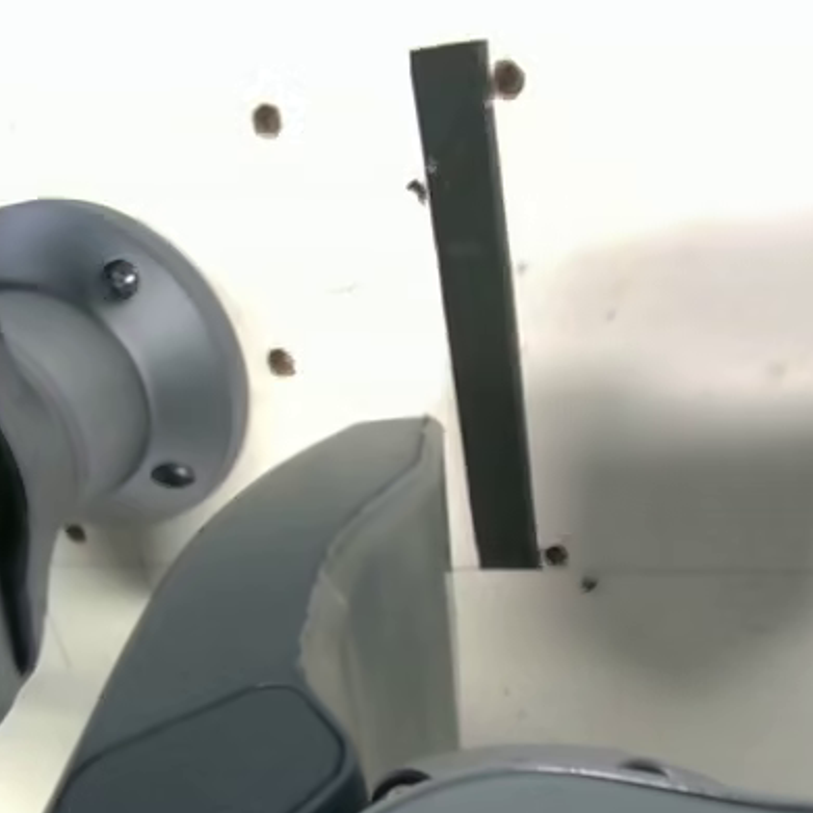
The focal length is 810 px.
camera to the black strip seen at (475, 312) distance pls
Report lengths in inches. Roughly 8.9 inches
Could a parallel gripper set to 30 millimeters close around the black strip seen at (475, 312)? Yes
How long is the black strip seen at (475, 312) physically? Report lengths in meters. Roughly 0.149 meters
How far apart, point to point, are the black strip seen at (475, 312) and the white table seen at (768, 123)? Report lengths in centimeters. Roughly 8.4 centimeters
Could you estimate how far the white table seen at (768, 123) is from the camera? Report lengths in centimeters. Roughly 18.9 centimeters
